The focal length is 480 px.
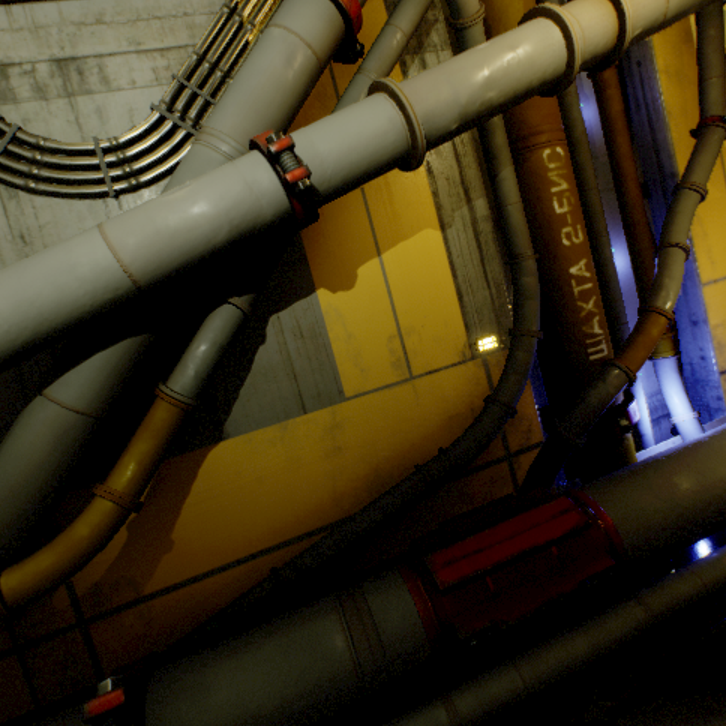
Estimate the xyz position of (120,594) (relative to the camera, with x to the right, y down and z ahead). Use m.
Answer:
(-1.94, 1.85, 4.07)

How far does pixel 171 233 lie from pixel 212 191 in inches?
13.7

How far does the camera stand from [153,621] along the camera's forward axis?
4.14 m

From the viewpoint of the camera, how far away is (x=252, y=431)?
13.8 feet

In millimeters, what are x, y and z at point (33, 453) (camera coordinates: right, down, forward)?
(-2074, 565, 3174)

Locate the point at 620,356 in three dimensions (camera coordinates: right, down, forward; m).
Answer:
(2.41, -0.07, 4.38)

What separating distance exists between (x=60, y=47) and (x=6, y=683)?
488 cm

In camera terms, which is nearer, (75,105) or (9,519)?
(9,519)

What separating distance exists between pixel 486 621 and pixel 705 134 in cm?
520

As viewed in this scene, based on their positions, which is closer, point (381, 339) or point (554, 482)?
point (381, 339)

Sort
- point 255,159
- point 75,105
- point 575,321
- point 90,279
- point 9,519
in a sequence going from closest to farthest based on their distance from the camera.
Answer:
point 90,279 < point 255,159 < point 9,519 < point 75,105 < point 575,321

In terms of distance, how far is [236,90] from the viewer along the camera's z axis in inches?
132

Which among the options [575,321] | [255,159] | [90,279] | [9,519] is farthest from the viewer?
[575,321]

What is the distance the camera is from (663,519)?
12.3ft

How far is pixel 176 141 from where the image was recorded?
3.83 meters

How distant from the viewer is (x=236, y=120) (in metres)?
3.31

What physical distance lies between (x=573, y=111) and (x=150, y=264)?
4.47 m

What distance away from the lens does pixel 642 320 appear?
14.7 feet

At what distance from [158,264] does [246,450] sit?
191cm

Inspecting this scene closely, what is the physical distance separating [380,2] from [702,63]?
3.46 metres

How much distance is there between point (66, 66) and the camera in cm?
369

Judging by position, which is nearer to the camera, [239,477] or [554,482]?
[239,477]

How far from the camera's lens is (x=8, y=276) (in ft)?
8.85
